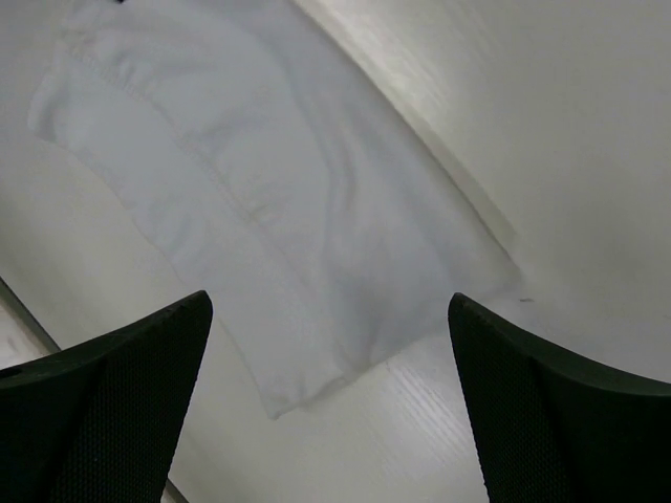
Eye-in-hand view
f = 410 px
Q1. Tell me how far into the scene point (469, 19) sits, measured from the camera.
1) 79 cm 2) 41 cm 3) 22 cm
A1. 3)

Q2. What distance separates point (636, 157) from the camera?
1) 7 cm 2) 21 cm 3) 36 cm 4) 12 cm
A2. 2)

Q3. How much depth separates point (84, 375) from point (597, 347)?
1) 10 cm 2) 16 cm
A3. 2)

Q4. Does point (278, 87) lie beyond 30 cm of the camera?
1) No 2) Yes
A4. 1)

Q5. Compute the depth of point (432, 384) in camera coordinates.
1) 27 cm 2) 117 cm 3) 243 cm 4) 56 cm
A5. 1)

